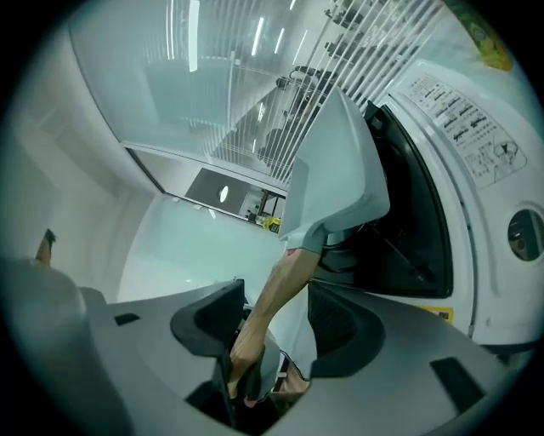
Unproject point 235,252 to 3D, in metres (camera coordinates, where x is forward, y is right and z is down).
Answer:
(1.506, -0.453, 0.399)

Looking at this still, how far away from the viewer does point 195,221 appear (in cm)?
148.2

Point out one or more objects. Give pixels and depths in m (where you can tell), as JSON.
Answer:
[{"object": "washing machine", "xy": [459, 154]}, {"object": "handle", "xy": [273, 306], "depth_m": 0.093}, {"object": "pan", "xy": [337, 169]}]

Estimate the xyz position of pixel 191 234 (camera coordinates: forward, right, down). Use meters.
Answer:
(1.430, -1.007, 0.184)

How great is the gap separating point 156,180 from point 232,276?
147.2cm

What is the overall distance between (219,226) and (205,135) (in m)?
1.170

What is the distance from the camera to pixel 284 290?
9.4 centimetres

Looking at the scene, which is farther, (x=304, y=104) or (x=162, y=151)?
(x=162, y=151)

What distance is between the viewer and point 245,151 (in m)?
0.612

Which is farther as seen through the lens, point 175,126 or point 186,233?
point 186,233

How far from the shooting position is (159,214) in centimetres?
138.3

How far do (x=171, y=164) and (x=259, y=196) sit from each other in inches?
53.50

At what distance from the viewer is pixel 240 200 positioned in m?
1.924

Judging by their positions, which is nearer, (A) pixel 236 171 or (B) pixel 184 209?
(A) pixel 236 171

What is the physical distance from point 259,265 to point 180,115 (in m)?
1.551

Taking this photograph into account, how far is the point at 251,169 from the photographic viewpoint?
0.739 meters

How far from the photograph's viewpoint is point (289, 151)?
55.2 cm

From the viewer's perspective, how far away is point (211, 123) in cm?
48.1
